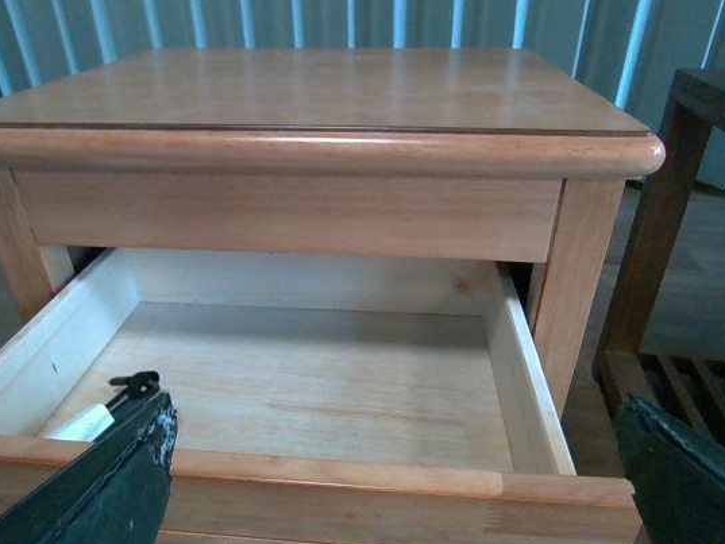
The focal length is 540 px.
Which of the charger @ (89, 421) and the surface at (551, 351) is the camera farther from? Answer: The surface at (551, 351).
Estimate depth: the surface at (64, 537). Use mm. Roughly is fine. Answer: 64 mm.
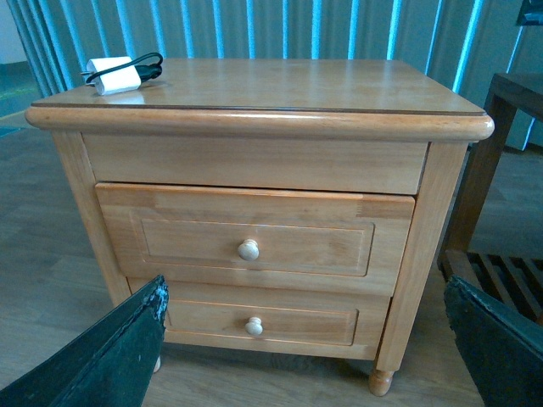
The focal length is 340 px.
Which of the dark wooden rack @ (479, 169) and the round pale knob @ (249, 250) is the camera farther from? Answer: The dark wooden rack.
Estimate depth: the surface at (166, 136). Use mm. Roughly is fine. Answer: 351 mm.
